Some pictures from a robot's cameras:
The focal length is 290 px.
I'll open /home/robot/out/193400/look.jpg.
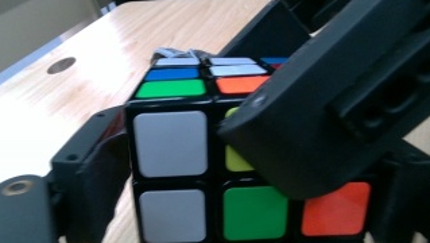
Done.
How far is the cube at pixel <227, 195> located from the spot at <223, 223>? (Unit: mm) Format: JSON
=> {"value_mm": 8}
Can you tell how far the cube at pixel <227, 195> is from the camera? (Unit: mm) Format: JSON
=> {"value_mm": 68}
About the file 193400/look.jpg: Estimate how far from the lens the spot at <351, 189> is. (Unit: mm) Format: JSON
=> {"value_mm": 72}
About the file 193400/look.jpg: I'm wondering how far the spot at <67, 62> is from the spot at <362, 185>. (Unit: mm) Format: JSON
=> {"value_mm": 485}
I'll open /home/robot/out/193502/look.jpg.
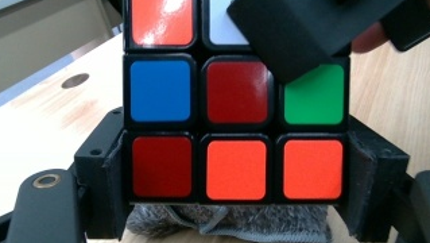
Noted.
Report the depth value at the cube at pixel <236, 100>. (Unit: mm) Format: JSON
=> {"value_mm": 83}
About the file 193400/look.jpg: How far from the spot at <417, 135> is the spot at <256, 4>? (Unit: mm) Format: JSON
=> {"value_mm": 316}
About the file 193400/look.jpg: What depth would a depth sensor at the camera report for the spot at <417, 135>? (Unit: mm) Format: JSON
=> {"value_mm": 218}
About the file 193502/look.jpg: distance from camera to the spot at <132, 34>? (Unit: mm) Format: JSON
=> {"value_mm": 80}
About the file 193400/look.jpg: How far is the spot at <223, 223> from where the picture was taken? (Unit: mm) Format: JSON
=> {"value_mm": 70}
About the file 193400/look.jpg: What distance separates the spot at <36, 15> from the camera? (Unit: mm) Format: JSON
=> {"value_mm": 1416}
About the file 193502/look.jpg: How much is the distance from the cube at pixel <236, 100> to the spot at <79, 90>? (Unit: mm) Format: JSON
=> {"value_mm": 419}
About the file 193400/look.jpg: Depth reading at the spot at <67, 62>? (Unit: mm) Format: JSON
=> {"value_mm": 457}
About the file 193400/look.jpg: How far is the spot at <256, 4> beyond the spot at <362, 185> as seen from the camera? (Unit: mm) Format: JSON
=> {"value_mm": 385}
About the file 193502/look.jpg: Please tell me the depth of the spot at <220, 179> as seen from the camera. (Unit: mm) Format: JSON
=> {"value_mm": 84}
